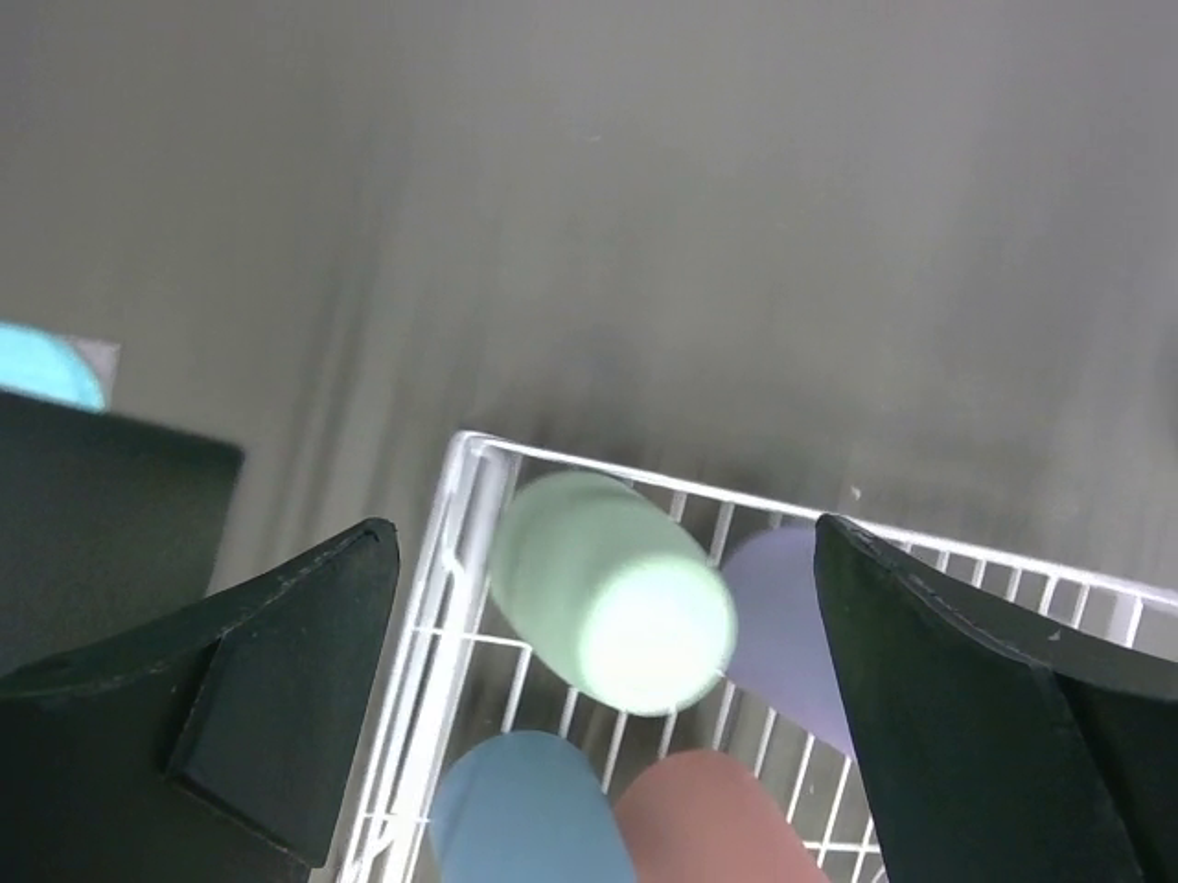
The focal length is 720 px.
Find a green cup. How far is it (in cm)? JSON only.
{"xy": [602, 584], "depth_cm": 21.9}
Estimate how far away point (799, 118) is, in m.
0.385
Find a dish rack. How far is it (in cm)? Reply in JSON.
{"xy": [468, 681], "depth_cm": 36.0}
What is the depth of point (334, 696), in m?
0.117
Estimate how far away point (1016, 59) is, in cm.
42.2
